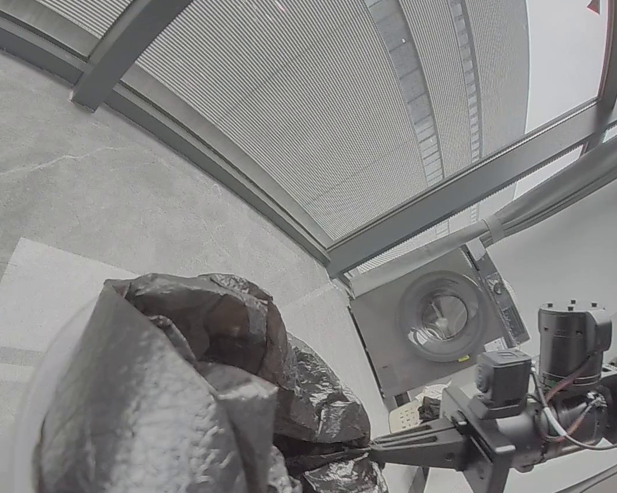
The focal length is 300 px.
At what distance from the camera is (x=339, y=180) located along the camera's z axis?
4.400 ft

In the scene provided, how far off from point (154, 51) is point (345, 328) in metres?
1.31

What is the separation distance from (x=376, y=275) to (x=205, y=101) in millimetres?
1364

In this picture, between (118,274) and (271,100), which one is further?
(271,100)

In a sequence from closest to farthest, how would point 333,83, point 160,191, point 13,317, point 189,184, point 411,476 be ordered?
1. point 13,317
2. point 160,191
3. point 189,184
4. point 333,83
5. point 411,476

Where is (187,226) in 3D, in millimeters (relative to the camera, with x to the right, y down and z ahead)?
(-273, -53, 674)

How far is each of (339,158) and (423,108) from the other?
0.37 metres

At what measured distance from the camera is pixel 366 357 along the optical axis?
1.57 meters

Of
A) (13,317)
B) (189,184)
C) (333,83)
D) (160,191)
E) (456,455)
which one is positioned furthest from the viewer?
(333,83)

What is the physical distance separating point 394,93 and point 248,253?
74.4 cm

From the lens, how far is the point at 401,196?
159.0 centimetres

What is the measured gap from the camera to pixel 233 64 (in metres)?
0.81

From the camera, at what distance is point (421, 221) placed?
1614mm

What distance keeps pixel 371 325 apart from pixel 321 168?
0.85m

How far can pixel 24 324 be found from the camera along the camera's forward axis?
0.763 ft

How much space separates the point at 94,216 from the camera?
16.73 inches

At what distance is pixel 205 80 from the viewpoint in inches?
31.96

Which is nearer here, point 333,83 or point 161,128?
point 161,128

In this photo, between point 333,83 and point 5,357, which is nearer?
point 5,357

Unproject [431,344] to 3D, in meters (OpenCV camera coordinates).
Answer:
(0.626, 0.450, 1.470)

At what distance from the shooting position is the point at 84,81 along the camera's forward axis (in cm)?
53.3

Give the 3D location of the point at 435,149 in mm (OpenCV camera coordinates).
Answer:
(558, -431, 1364)

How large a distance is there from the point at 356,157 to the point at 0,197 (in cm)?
117.8
